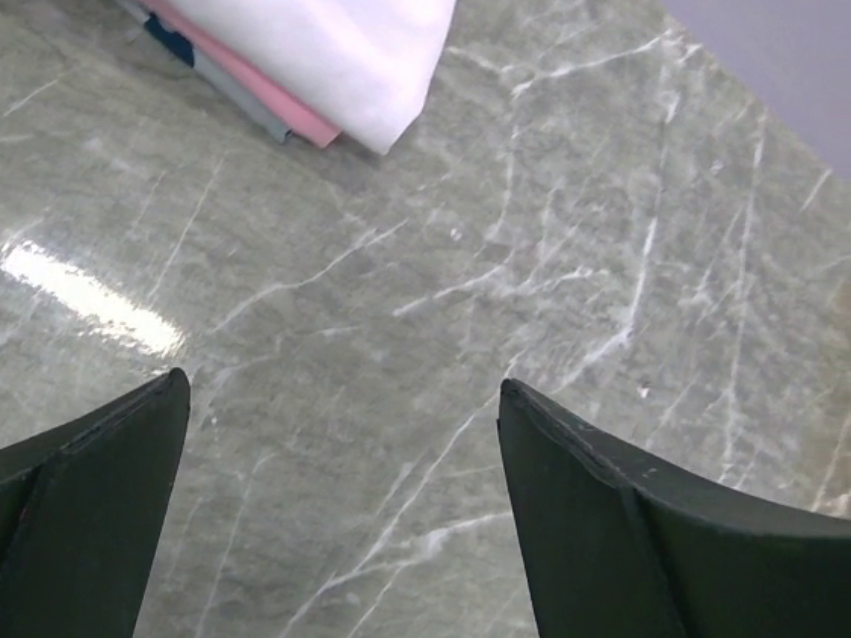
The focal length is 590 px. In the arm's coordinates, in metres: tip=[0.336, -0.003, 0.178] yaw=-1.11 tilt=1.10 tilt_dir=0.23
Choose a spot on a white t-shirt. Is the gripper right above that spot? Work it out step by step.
White t-shirt: at (324, 30)
Going straight down, the gripper lands at: (219, 404)
Error right in the picture ≈ 0.020 m
Error up in the picture ≈ 0.160 m
Picture right, in the arm's axes = (cos(yaw), sin(yaw)) = (cos(-1.11), sin(-1.11)) = (0.445, -0.896)
Picture up, in the arm's axes = (-sin(yaw), cos(yaw)) = (0.896, 0.445)
Move = error right · picture right + error up · picture up = 0.020 · (0.445, -0.896) + 0.160 · (0.896, 0.445) = (0.152, 0.053) m
Goal = tip + move = (0.336, -0.003) + (0.152, 0.053) = (0.488, 0.050) m
Distance to move = √(0.152² + 0.053²) = 0.161 m
Lined up (within 0.02 m)? 0.161 ≥ 0.02, so no
